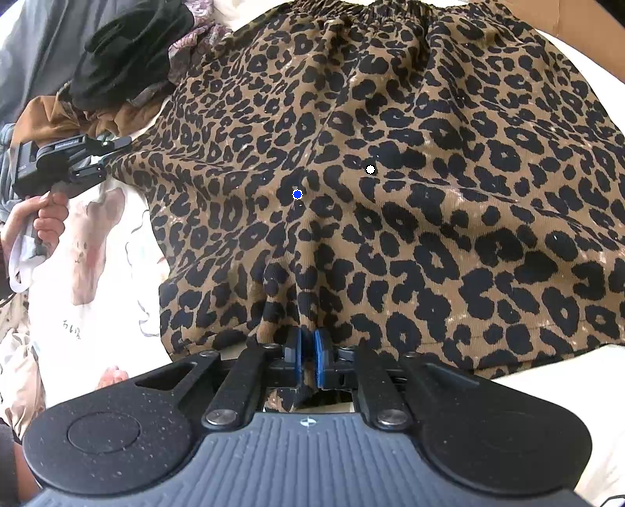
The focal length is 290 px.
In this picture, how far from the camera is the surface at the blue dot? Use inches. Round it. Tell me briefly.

8 in from the camera.

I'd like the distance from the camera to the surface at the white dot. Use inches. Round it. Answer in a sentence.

I'd say 7 in.

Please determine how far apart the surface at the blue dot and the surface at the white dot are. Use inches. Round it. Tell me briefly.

approx 2 in

